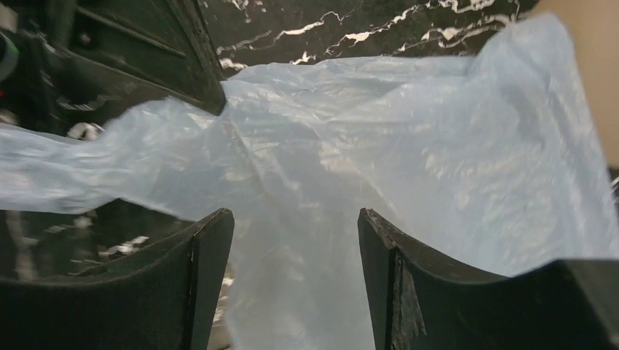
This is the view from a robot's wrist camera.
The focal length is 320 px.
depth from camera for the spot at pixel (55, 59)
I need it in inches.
14.4in
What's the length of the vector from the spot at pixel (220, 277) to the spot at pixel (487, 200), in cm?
21.8cm
